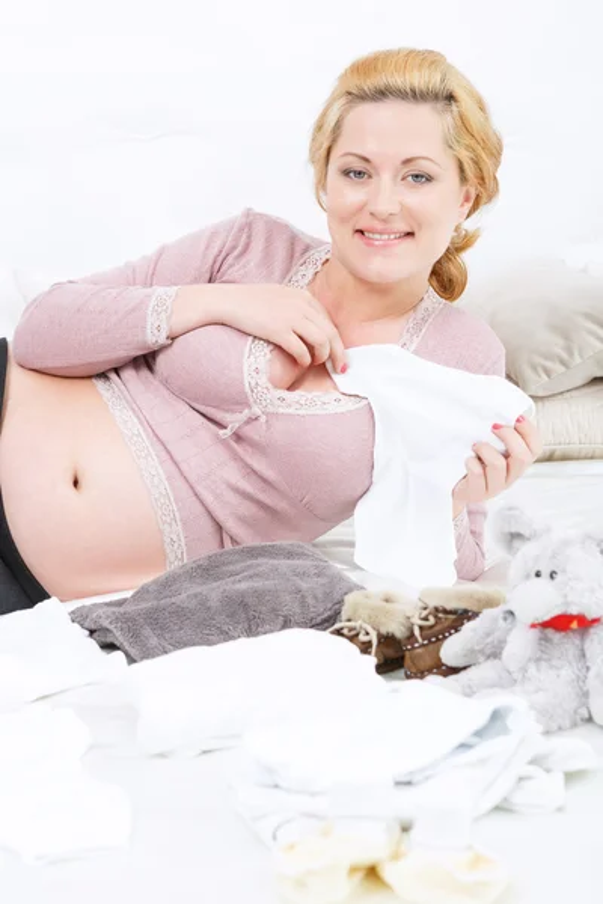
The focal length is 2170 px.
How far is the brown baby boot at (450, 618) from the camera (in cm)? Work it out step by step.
Edge pixels: (472, 583), (412, 679)
Real size ≈ 9.3 cm
Apparent size = √((472 - 412)² + (679 - 583)²) = 113 px
Depth = focal length · real size / apparent size = 2170 · 9.3 / 113 = 178.6 cm
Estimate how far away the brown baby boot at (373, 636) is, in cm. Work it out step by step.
Edge pixels: (331, 627), (403, 662)
Real size ≈ 6.7 cm
Apparent size = √((403 - 331)² + (662 - 627)²) = 80 px
Depth = focal length · real size / apparent size = 2170 · 6.7 / 80 = 181.7 cm
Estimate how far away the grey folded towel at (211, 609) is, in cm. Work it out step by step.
Edge pixels: (74, 622), (345, 576)
Real size ≈ 23.8 cm
Apparent size = √((345 - 74)² + (622 - 576)²) = 275 px
Depth = focal length · real size / apparent size = 2170 · 23.8 / 275 = 187.8 cm
